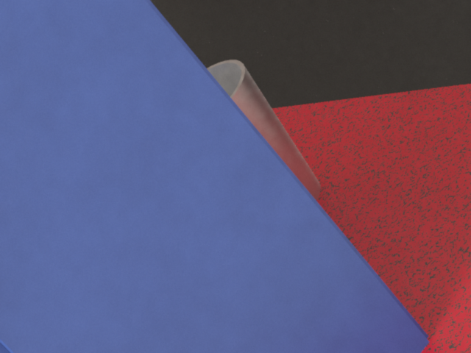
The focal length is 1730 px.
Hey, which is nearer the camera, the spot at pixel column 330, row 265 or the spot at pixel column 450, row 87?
spot at pixel column 330, row 265
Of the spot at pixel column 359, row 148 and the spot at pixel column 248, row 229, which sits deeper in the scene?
spot at pixel column 359, row 148
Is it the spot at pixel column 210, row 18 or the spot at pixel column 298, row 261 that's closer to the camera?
spot at pixel column 298, row 261
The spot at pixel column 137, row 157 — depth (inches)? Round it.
36
